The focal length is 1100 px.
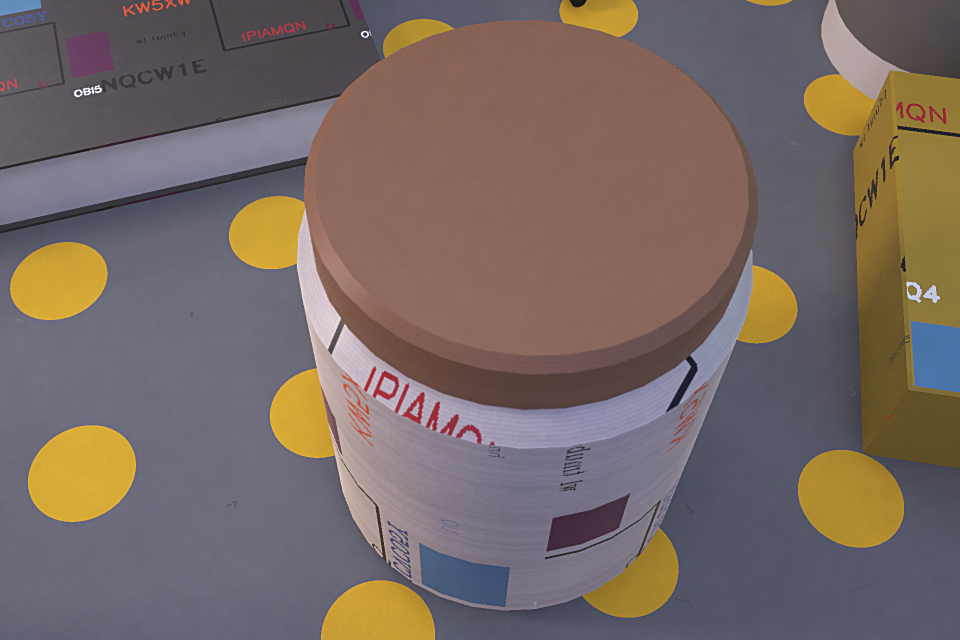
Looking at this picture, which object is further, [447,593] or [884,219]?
[884,219]

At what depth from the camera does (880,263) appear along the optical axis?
28.0cm

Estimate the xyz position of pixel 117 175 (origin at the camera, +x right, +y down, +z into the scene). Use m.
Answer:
(-0.099, -0.039, 0.302)

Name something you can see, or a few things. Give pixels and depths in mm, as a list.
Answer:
- jar [521,301]: 166 mm

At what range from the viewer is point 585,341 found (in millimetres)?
163

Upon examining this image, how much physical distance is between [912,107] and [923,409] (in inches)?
3.40

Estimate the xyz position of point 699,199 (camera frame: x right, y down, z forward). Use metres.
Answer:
(0.035, -0.019, 0.178)

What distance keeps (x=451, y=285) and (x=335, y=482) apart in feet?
0.365

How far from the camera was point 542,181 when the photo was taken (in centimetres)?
17.9

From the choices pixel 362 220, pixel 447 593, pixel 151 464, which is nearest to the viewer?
pixel 362 220

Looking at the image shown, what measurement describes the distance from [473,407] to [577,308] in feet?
0.078

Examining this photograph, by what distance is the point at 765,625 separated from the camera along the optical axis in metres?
0.248

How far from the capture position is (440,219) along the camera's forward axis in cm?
17.4

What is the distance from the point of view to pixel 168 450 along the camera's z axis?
26.9 cm

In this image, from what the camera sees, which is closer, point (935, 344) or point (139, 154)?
point (935, 344)

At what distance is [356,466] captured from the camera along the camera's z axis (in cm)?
21.6

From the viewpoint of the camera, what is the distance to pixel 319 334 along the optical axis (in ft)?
0.609

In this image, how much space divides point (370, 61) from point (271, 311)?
75 millimetres
